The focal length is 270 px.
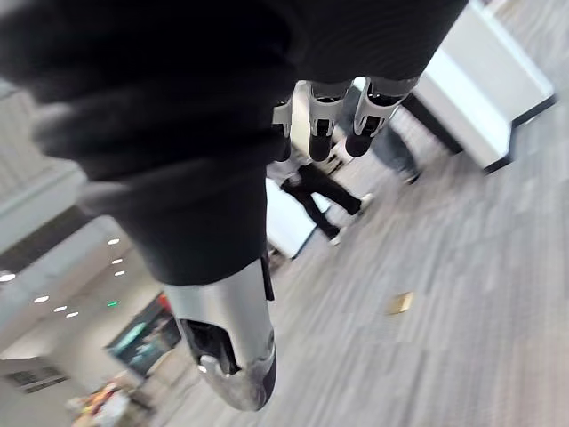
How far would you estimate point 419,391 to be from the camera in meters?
0.840

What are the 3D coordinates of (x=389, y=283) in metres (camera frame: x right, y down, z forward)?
(0.584, 0.307, 1.393)

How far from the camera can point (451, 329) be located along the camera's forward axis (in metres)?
0.905

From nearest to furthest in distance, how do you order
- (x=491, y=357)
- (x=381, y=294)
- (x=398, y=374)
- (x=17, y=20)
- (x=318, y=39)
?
(x=17, y=20) → (x=318, y=39) → (x=491, y=357) → (x=398, y=374) → (x=381, y=294)

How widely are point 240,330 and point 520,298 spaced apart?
1.035m

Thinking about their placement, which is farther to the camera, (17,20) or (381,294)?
(381,294)

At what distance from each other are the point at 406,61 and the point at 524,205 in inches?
51.56

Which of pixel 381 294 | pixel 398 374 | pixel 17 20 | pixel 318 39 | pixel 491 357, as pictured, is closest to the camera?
pixel 17 20

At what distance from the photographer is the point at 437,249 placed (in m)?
1.260

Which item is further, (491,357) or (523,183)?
(523,183)

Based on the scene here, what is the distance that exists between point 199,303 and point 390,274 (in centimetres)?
154.1

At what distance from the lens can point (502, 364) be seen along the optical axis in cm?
69.9

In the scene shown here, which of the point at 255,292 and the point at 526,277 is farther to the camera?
the point at 526,277

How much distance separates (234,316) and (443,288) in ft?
4.009

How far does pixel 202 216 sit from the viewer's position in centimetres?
5.5

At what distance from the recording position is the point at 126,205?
0.050 metres

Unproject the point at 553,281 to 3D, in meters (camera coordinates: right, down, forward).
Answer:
(0.769, 0.160, 0.735)

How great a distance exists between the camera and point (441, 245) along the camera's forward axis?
4.161 feet

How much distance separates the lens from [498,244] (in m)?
0.991

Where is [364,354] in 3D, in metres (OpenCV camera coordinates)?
(0.381, 0.571, 1.177)

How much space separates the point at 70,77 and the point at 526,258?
3.852 ft

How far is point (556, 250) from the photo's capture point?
78.8cm
